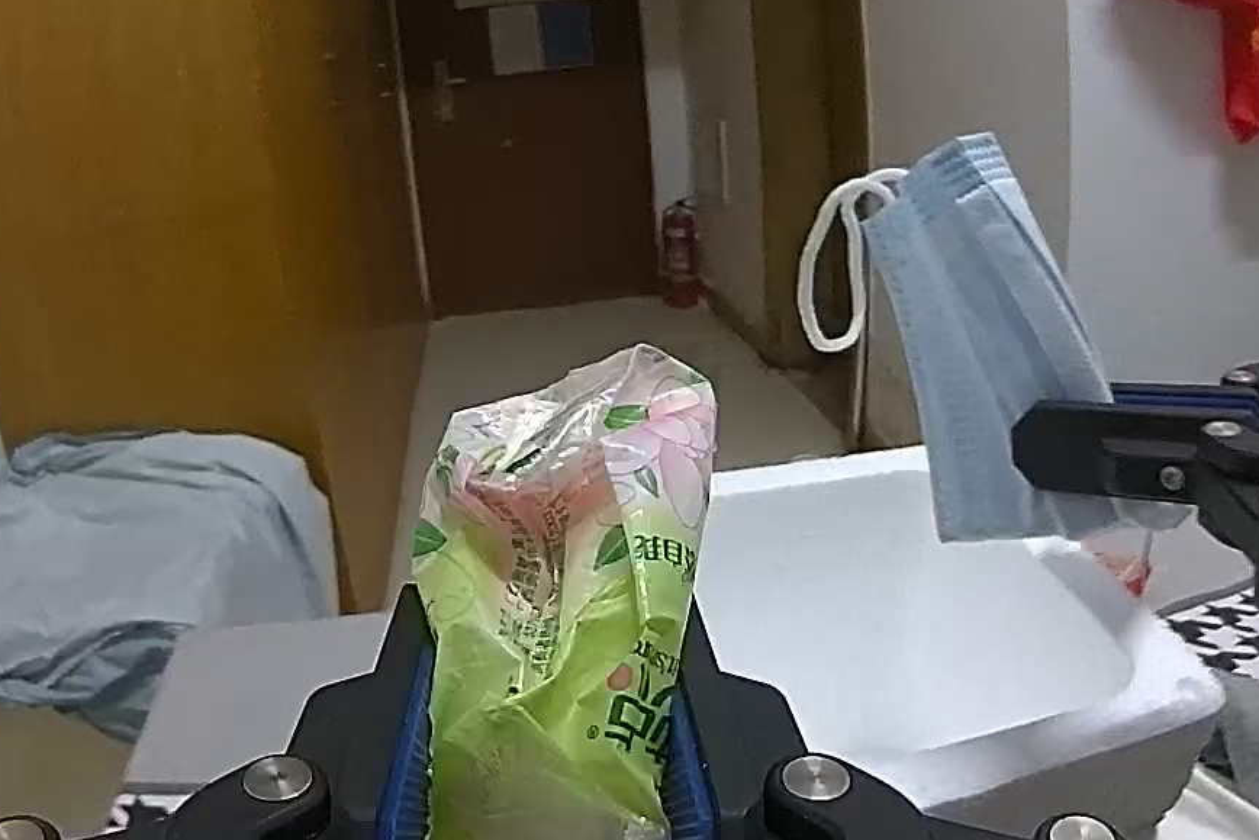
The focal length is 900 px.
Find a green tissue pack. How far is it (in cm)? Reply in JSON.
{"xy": [559, 646], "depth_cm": 9.5}
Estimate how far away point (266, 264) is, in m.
1.32
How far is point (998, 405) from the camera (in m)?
0.18
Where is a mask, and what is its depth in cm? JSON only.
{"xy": [987, 341], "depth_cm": 17.6}
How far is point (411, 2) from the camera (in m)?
3.51
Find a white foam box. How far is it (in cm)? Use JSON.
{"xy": [1001, 646], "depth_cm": 26.2}
